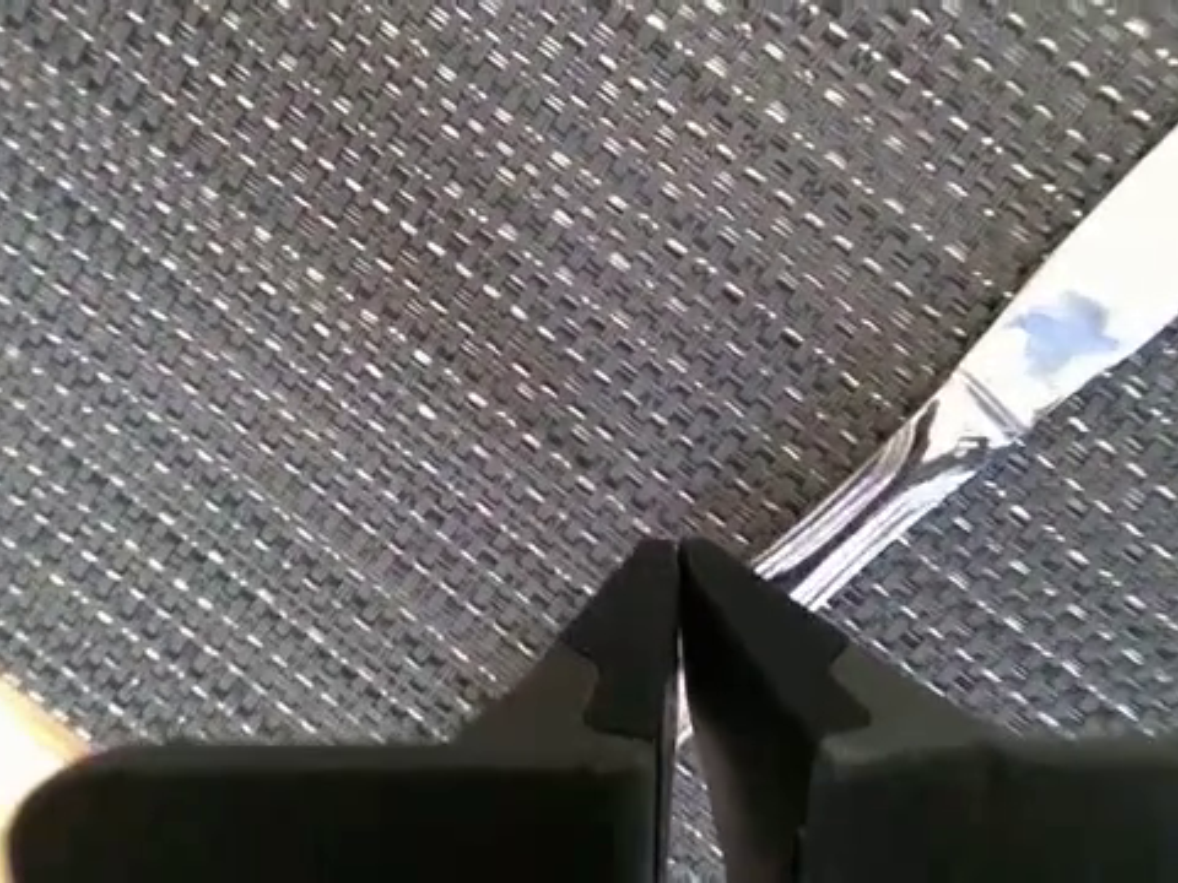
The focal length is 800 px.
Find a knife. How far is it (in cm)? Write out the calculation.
Pixel: (1105, 258)
Endpoints: (1051, 256), (1135, 349)
Size in the image = sqrt((1135 - 1051)^2 + (349 - 256)^2) = 125 px
Physical size: about 1.8 cm
Distance = focal length * physical size / size in the image = 800 * 1.8 / 125 = 11.5 cm
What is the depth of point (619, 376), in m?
0.12
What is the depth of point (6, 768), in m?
0.14
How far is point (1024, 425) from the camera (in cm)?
11.4
